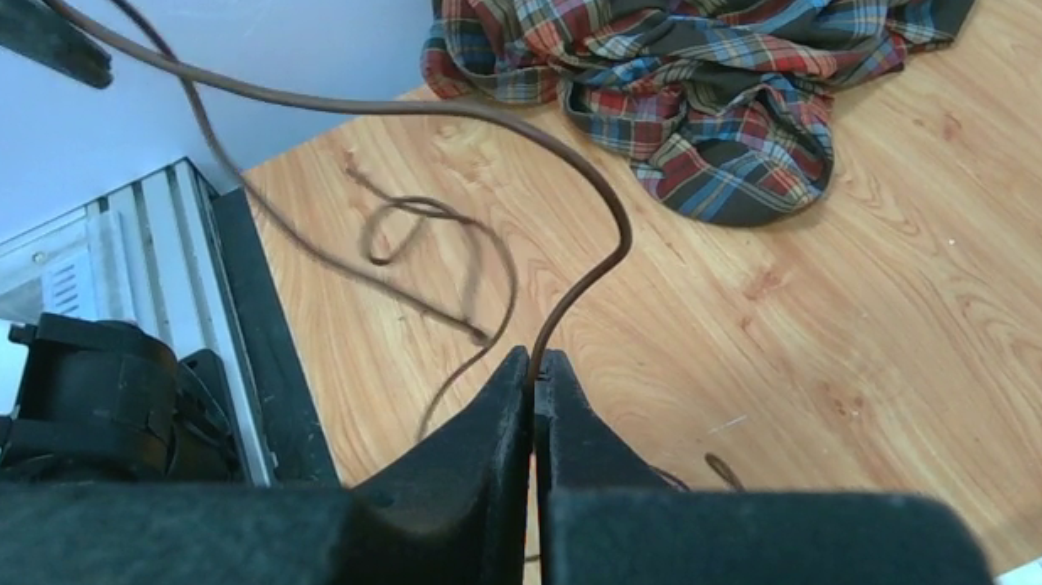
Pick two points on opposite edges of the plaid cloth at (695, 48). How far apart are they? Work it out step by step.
True size ≈ 38.0 cm
Opposite edges: (425, 48), (934, 48)
Size in the image = 934 - 425 = 509 px
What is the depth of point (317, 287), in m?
0.515
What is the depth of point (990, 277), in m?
0.429
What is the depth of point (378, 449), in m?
0.435
